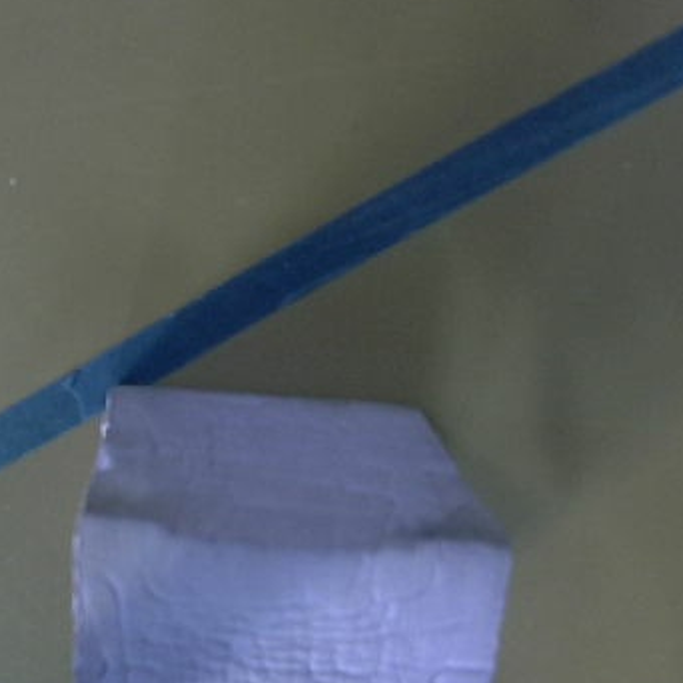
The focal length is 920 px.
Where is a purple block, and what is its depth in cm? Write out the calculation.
Location: (280, 656)
Edges: (72, 620), (499, 634)
Apparent size = sqrt((499 - 72)^2 + (634 - 620)^2) = 427 px
Physical size: about 6.0 cm
Depth = focal length * physical size / apparent size = 920 * 6.0 / 427 = 12.9 cm
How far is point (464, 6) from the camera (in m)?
0.17
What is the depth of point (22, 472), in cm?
18.3
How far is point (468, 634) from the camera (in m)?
0.13
